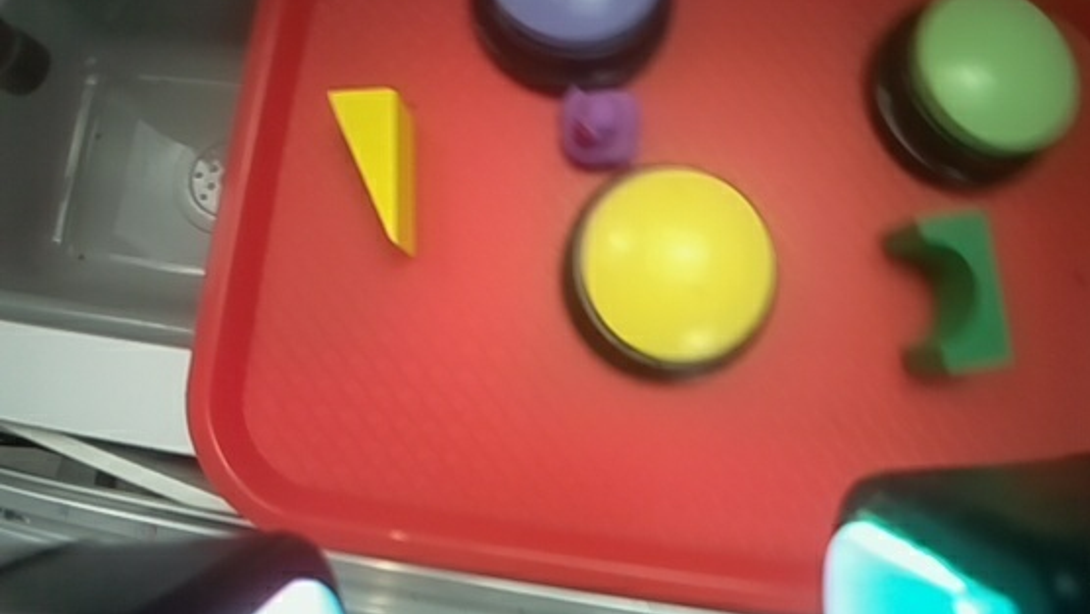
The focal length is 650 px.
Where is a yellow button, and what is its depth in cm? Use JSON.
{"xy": [673, 263], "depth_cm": 24.2}
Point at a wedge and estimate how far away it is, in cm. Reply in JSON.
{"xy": [383, 159], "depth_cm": 24.1}
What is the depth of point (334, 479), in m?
0.26
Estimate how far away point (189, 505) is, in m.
0.27
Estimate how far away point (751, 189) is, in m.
0.28
